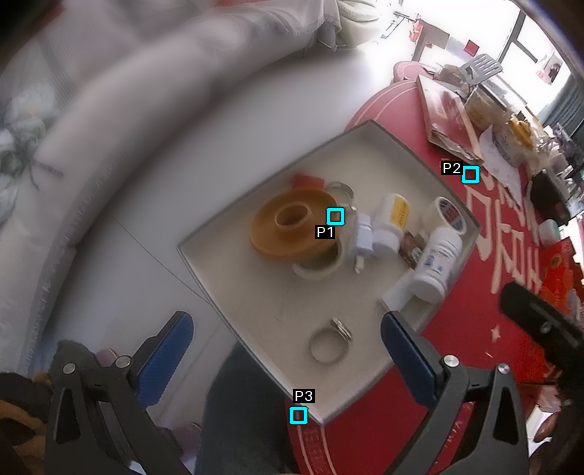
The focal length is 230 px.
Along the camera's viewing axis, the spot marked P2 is 28.0 cm out.
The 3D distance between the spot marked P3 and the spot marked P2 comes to 44.0 cm.
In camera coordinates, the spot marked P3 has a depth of 17.6 cm.
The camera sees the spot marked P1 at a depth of 18.1 cm.
